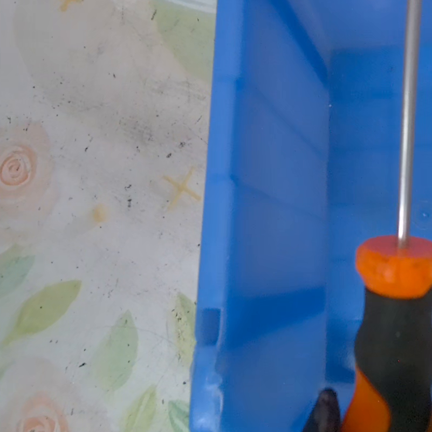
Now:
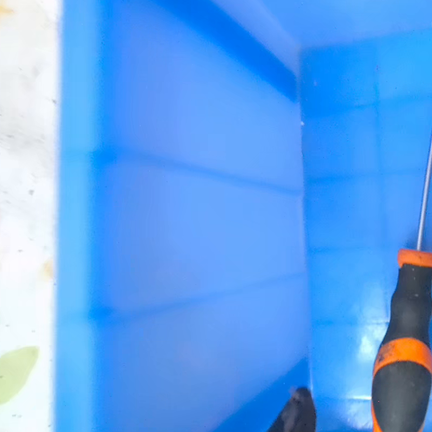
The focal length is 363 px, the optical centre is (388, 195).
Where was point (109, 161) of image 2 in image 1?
[245, 90]
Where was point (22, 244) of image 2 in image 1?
[73, 192]
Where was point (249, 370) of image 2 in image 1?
[295, 267]
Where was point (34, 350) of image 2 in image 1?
[77, 283]
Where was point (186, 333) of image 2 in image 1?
[270, 217]
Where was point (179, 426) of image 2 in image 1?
[265, 275]
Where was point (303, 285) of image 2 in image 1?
[325, 228]
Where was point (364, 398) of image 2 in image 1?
hidden
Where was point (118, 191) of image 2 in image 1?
[247, 110]
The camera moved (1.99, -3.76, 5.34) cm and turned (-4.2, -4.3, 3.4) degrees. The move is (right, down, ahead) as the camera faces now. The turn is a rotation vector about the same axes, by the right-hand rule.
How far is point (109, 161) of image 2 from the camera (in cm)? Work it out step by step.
In image 1: (245, 90)
Lens distortion: small, but non-square pixels can throw off triangulation
Depth ≈ 8.8 cm
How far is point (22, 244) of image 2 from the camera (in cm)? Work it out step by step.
In image 1: (73, 192)
Lens distortion: small, but non-square pixels can throw off triangulation
Depth ≈ 22.8 cm
